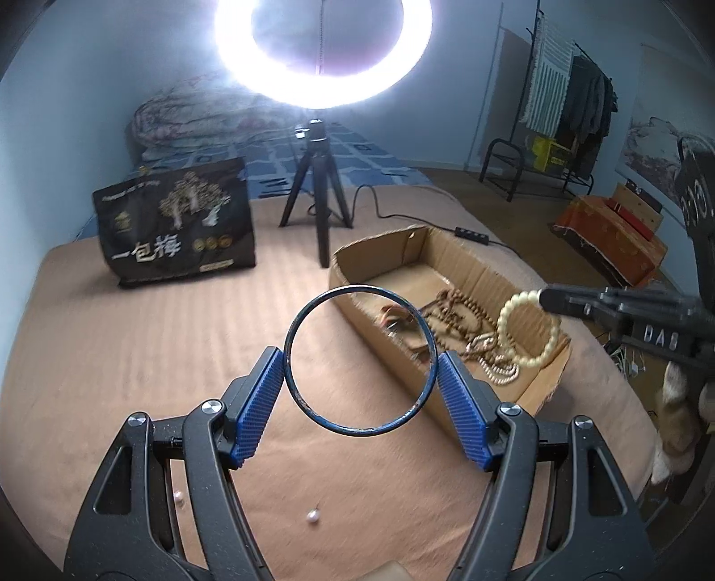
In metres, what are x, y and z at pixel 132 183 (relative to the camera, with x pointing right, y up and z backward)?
(-0.290, 0.128, -0.249)

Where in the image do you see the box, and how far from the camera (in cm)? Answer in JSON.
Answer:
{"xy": [370, 322], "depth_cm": 25.1}

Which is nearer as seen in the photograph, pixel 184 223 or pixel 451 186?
pixel 184 223

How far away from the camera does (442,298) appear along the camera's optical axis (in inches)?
13.83

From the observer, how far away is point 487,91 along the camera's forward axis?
1.559m

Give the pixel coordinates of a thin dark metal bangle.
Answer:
(312, 313)

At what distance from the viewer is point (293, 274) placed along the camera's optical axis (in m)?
0.371

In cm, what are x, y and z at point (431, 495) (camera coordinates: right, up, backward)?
(6.4, -18.4, -17.9)

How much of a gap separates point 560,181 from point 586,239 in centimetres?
152.8

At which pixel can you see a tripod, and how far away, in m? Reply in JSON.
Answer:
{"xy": [320, 209], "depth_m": 0.373}

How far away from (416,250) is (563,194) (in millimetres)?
2860

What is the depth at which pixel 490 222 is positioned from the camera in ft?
4.339

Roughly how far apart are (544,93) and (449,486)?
2195 millimetres

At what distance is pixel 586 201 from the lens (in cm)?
115.7

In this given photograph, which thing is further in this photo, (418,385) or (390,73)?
(390,73)

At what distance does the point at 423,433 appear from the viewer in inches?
8.84

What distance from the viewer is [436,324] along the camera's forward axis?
0.322m

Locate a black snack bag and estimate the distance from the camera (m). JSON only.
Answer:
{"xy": [178, 228], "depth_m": 0.305}

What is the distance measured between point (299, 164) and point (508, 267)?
39.1 centimetres

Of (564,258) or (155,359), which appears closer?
(155,359)

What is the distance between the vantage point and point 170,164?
2.422ft
